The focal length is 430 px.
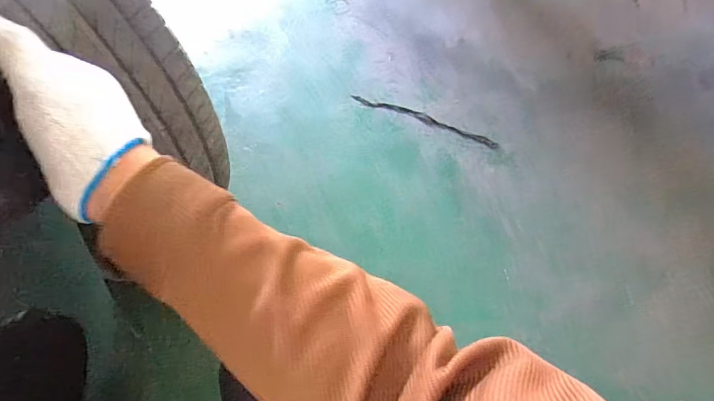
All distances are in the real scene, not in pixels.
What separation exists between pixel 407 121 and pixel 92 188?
88.1cm

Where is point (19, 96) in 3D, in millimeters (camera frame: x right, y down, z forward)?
(-205, -64, 263)

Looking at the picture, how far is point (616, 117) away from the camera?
1145 mm

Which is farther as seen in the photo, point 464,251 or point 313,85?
point 313,85

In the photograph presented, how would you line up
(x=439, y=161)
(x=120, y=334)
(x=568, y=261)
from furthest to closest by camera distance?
(x=439, y=161)
(x=568, y=261)
(x=120, y=334)

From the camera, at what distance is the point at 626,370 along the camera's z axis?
81.1 cm

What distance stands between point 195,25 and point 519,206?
3.216 ft

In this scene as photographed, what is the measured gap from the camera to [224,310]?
288mm

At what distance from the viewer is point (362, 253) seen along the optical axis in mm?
926

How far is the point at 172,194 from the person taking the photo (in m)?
0.271

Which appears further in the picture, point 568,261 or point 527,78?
point 527,78

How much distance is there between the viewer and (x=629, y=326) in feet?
2.719

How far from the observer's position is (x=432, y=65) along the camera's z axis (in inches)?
46.64

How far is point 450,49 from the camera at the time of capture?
1.216 m

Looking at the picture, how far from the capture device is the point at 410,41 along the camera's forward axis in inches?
47.87

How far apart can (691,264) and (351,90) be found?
87.6cm

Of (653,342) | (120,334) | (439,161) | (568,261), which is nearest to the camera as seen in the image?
(120,334)

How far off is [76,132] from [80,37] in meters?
0.243

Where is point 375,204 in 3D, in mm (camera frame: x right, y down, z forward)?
(40, 10, 961)

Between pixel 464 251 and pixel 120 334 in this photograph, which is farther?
pixel 464 251

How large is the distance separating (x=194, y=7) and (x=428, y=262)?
952mm

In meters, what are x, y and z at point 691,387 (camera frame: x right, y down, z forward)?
(0.588, 0.329, 0.760)

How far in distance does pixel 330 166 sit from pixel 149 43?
0.544m
